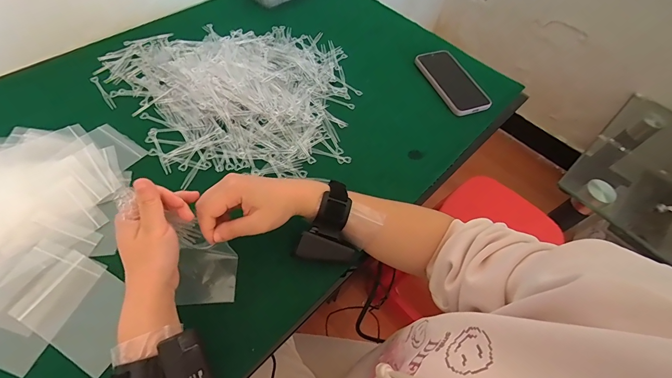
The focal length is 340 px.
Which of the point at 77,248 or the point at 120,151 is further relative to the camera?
the point at 120,151

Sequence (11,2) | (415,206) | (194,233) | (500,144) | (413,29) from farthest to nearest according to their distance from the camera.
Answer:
1. (500,144)
2. (413,29)
3. (11,2)
4. (415,206)
5. (194,233)

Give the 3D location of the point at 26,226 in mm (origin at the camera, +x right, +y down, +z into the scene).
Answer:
(-360, 43, 386)

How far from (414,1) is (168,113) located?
4.292 ft

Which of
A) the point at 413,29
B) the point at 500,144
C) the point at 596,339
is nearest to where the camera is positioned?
the point at 596,339

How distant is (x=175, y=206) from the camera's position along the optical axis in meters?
0.341

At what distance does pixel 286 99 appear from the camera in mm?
541

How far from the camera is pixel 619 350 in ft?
0.646

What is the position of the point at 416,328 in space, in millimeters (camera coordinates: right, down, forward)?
(84, 145, 353)

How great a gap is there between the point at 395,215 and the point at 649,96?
4.155 ft

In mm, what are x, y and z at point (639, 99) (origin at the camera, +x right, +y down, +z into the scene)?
(1021, -300, 1149)

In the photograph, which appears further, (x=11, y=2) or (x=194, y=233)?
(x=11, y=2)

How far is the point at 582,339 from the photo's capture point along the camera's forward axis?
0.212 m

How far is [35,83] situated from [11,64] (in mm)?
43

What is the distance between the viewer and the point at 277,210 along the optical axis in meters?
0.364

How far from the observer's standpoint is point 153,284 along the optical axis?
1.008 ft

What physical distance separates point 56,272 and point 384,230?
0.372m

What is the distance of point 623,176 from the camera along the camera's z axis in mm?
1237

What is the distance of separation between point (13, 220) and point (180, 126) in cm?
22.5

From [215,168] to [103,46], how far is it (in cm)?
33.8

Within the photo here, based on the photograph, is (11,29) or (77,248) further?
(11,29)

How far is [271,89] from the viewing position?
1.789ft

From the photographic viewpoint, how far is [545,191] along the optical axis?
4.681 feet
